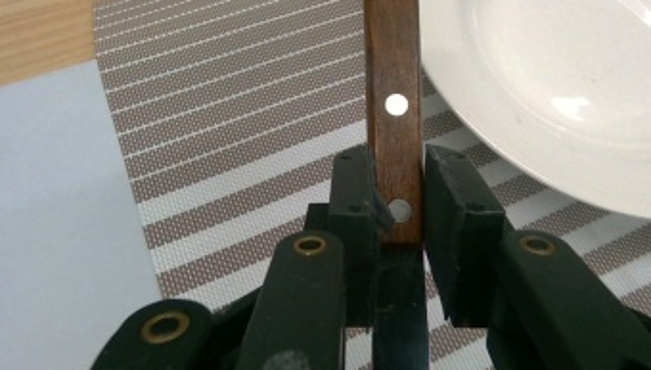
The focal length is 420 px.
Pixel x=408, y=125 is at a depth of ten centimetres.
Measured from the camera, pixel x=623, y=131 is nineteen centimetres away.
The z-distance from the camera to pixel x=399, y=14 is ten centimetres.
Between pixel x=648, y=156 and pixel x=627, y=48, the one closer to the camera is pixel x=648, y=156.
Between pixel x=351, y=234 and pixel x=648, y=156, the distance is eighteen centimetres.
